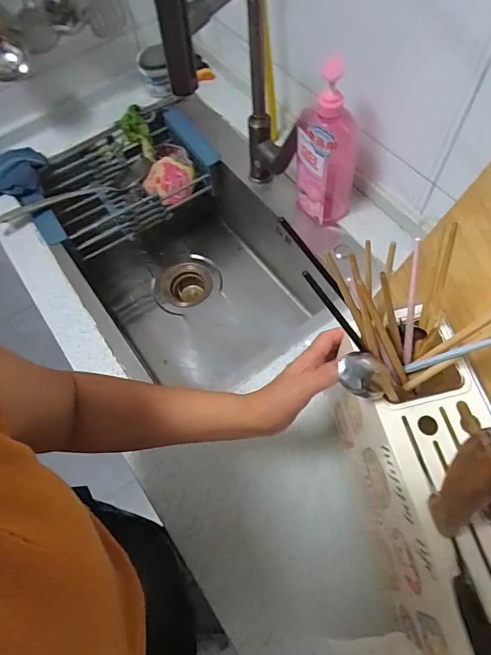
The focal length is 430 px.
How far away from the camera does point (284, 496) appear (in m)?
0.584

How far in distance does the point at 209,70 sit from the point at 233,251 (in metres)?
0.402

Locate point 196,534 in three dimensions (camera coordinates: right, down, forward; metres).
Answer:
(-0.064, 0.270, 0.561)

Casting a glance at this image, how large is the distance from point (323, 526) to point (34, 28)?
899 millimetres

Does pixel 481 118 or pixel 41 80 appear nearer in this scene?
pixel 481 118

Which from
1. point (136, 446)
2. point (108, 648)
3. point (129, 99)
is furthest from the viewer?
point (129, 99)

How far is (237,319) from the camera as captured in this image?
930 millimetres

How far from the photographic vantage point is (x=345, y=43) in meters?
0.818

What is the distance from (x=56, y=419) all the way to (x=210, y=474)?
0.271 m

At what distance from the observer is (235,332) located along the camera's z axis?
3.013ft

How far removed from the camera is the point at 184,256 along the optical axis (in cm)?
101.0

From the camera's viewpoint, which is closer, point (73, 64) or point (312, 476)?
point (312, 476)

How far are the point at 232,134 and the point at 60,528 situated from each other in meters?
0.835

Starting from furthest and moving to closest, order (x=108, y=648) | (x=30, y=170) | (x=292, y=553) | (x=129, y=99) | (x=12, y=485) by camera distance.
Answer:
(x=129, y=99)
(x=30, y=170)
(x=292, y=553)
(x=108, y=648)
(x=12, y=485)

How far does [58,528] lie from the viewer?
0.280 meters

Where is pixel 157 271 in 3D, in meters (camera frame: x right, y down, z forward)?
(-0.201, -0.127, 0.982)

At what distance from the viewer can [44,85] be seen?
886 mm

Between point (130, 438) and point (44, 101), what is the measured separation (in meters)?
0.806

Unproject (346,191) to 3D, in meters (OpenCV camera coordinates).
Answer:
(0.176, -0.237, 0.752)

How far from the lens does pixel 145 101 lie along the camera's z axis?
0.956 metres

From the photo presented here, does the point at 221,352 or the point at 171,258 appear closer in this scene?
the point at 221,352

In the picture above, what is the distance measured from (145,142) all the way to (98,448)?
0.716 metres

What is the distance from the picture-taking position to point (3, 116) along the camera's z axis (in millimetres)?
868
